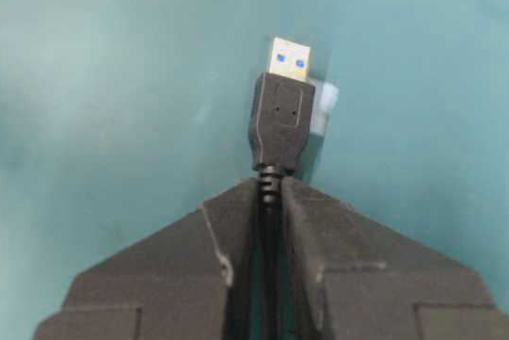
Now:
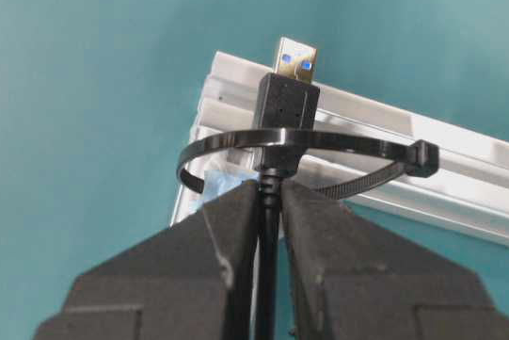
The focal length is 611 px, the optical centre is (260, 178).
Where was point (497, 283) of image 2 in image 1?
out of view
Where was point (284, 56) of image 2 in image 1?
moved
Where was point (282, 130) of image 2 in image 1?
moved
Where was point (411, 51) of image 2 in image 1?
out of view
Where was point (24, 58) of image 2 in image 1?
out of view
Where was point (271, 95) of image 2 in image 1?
moved
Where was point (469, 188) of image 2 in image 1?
out of view
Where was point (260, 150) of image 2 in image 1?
moved
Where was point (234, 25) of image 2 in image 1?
out of view
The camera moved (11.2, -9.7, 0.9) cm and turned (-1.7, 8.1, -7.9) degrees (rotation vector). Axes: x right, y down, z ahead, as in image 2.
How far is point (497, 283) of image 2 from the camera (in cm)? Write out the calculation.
Match in image 1: out of view, so can't triangulate
Estimated depth ≈ 23.8 cm
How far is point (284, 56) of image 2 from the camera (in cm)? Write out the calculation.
Match in image 1: it moved, so can't triangulate
Estimated depth ≈ 16.9 cm
